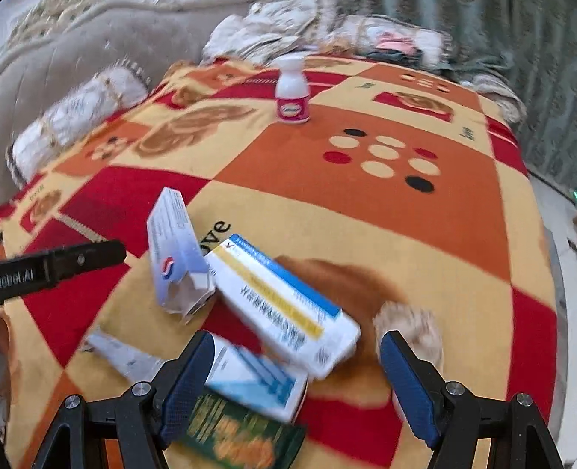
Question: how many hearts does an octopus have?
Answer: Three hearts

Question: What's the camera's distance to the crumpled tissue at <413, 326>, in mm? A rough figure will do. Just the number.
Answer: 132

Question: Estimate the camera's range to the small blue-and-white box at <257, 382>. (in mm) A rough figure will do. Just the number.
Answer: 126

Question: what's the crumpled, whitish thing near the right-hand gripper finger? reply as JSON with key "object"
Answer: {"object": "crumpled tissue"}

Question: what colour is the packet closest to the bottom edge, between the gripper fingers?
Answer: It's dark green.

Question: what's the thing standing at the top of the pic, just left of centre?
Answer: It's a small white bottle with a pink label.

